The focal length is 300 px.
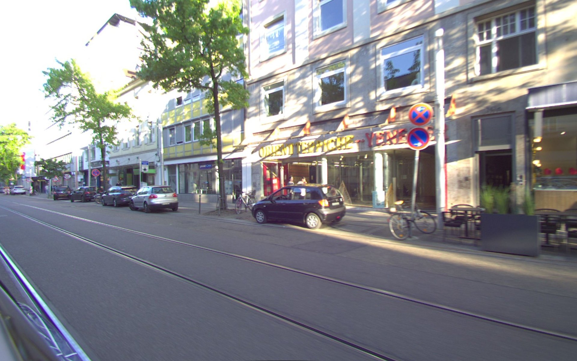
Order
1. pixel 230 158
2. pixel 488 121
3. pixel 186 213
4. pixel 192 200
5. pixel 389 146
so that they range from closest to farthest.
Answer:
pixel 488 121 → pixel 389 146 → pixel 186 213 → pixel 230 158 → pixel 192 200

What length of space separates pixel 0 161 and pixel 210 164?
66.4 metres

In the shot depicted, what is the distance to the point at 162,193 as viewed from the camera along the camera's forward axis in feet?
55.7

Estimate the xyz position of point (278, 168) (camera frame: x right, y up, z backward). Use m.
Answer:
(-0.35, 0.75, -20.14)

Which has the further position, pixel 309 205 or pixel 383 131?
pixel 383 131

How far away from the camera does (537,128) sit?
915cm

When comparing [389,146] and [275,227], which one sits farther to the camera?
[389,146]

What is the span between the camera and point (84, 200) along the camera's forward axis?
91.5ft

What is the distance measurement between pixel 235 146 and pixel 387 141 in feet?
29.0

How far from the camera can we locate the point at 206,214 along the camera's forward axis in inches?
607

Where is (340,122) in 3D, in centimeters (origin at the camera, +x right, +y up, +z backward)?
(280, 273, -1481)

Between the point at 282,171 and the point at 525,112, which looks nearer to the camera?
the point at 525,112

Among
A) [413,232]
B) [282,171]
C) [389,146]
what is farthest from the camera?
[282,171]

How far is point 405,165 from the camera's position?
18435mm

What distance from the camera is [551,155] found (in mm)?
13894

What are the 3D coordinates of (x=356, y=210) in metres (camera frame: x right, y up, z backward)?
(3.41, -1.42, -14.03)

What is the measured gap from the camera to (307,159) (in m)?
17.0

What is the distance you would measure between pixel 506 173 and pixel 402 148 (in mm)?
10949

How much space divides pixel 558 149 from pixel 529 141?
18.7ft

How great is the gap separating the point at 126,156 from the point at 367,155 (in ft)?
92.8

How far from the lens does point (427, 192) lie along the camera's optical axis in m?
17.6

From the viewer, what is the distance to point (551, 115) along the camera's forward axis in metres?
9.83

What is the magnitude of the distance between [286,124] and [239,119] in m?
4.27
